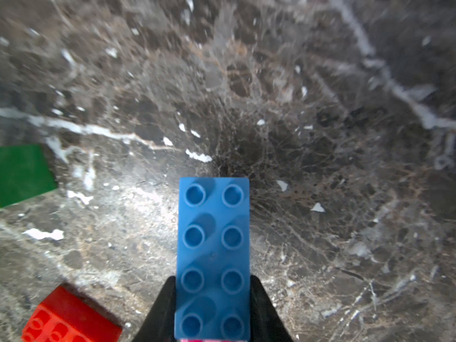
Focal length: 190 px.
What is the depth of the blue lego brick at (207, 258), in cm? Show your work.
True size ~ 3.0 cm
Edge pixels: (177, 258), (249, 259)
Size in the image = sqrt((249 - 177)**2 + (259 - 258)**2) = 72 px
Distance = focal length * true size / size in the image = 190 * 3.0 / 72 = 7.9 cm
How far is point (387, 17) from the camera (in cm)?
10.5
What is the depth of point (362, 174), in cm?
12.2
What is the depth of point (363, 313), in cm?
14.3
